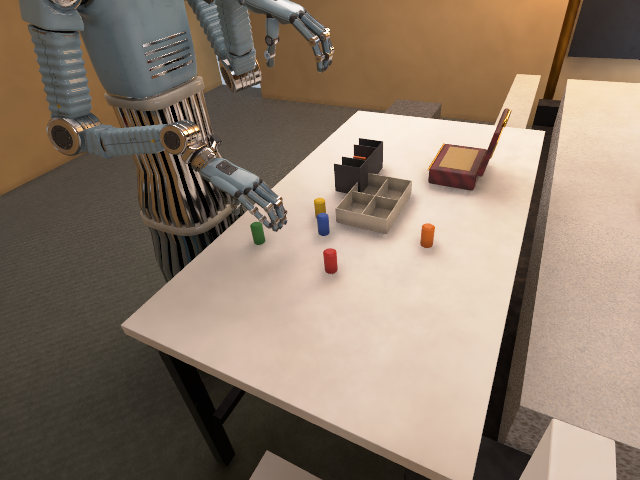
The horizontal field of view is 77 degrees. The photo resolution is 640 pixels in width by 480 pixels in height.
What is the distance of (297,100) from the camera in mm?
3907

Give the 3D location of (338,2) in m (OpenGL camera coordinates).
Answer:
(0.147, 1.893, -3.199)

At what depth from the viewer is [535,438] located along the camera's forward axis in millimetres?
875

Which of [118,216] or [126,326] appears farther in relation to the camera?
[118,216]

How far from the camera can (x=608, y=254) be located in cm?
116.8

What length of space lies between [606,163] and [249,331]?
1.553m

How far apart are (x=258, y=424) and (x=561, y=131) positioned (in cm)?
177.6

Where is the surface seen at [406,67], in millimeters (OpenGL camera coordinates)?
(700, 1396, -3247)

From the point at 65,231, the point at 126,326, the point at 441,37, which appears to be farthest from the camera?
the point at 441,37

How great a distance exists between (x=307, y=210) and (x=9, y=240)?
87.96 inches

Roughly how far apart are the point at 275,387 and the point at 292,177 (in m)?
0.730

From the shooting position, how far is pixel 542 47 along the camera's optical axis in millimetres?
2749

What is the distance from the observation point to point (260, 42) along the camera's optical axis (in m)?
3.728

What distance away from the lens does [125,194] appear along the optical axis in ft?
8.960

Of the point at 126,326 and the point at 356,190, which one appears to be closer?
the point at 126,326

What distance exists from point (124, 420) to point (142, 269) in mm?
850

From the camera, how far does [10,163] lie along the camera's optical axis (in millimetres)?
2864

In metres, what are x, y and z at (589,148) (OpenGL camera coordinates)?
(1.122, 0.381, -1.671)

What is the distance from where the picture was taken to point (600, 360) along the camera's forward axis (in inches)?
35.54

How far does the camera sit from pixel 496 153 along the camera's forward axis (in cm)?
128.3

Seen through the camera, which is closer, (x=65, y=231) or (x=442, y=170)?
(x=442, y=170)

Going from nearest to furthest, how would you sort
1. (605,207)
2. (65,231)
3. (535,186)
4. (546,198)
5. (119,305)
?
(605,207), (546,198), (119,305), (535,186), (65,231)

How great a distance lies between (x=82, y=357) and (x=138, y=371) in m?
0.280
